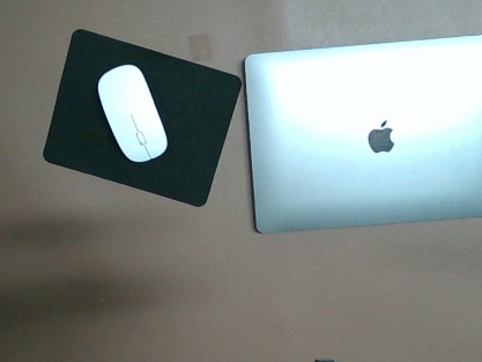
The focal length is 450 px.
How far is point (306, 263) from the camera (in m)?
0.556
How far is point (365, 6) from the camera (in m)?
0.506
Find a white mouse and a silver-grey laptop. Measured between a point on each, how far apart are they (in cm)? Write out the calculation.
White mouse: at (128, 104), depth ≈ 50.8 cm
Silver-grey laptop: at (383, 133), depth ≈ 52.2 cm
Offset across the image ≈ 29.6 cm
Depth offset = 52.2 - 50.8 = 1.4 cm
Total distance = √(offset across the image² + depth offset²) = √(29.6² + 1.4²) = 29.6 cm
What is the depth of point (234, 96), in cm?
52.5
